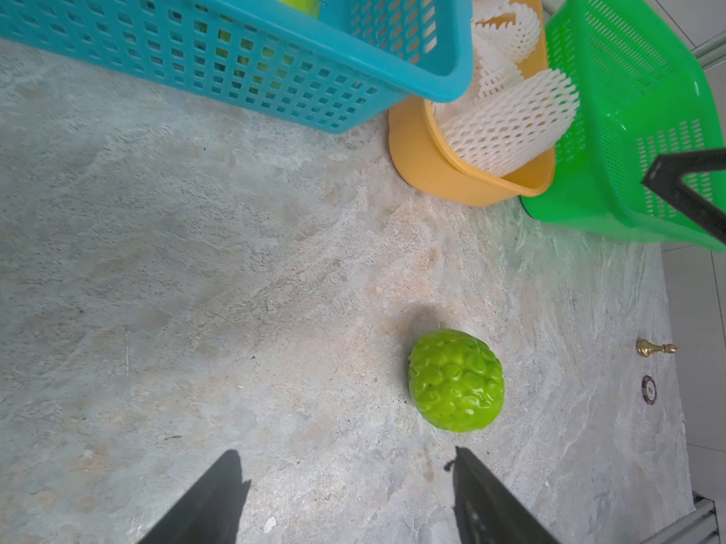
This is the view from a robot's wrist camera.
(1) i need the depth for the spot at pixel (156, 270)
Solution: I'd estimate 17.8 cm.
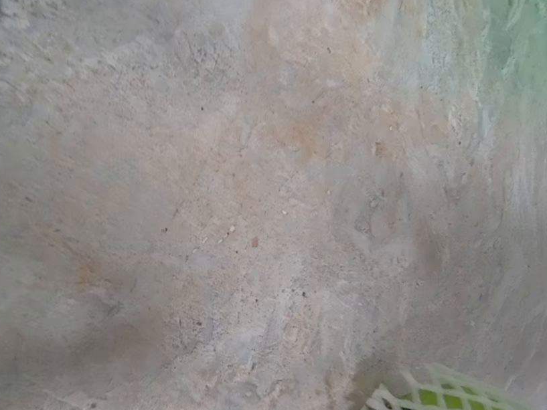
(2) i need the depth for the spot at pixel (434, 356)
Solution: I'd estimate 26.2 cm.
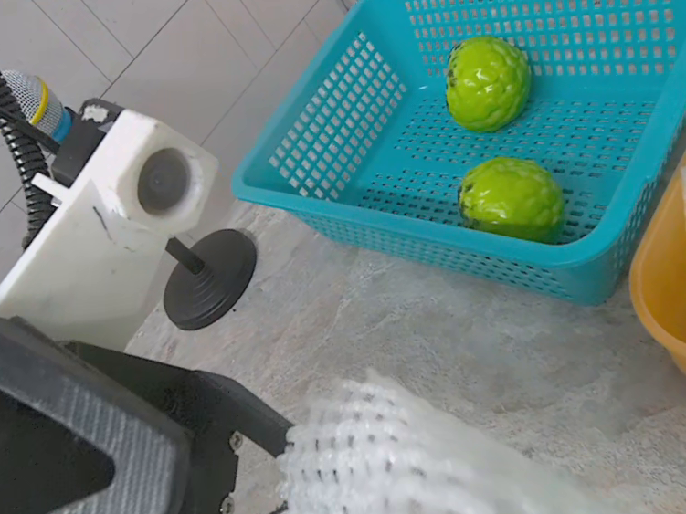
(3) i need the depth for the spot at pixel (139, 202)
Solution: I'd estimate 15.8 cm.
